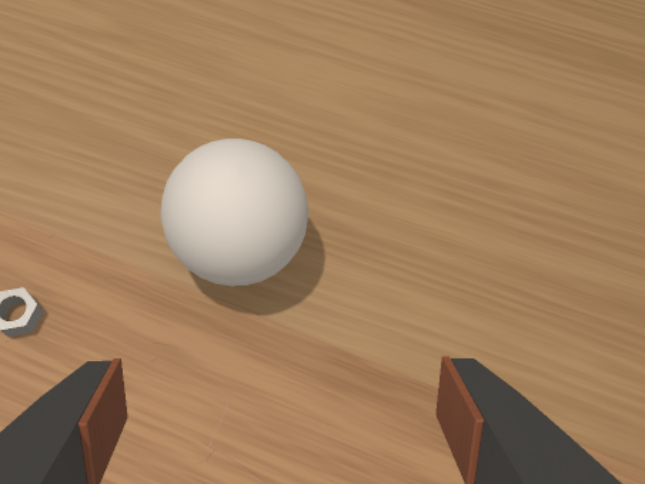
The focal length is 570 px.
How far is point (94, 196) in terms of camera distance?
0.827 ft

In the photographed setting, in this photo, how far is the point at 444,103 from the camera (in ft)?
0.99

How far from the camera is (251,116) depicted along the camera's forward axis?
0.926 feet

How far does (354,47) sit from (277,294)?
14.8 centimetres

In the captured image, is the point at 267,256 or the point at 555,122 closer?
the point at 267,256

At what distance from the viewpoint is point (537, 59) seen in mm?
323

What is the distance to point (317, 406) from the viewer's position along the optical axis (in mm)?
221

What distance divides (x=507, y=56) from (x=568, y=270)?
127 millimetres

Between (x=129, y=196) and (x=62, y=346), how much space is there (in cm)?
7.2

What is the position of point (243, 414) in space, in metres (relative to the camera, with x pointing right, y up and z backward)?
(-0.030, -0.066, -0.216)

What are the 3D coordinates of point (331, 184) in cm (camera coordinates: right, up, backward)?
(0.4, 2.7, -27.0)

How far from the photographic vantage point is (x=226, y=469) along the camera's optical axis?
0.21m

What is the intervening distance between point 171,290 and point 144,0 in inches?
6.66

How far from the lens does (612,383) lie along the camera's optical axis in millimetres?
242

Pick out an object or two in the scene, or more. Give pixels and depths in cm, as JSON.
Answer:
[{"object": "ball", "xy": [234, 212], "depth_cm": 19.5}, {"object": "nut", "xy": [6, 303], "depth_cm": 21.9}]

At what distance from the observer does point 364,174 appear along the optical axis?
275 millimetres

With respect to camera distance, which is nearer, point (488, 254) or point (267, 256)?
point (267, 256)
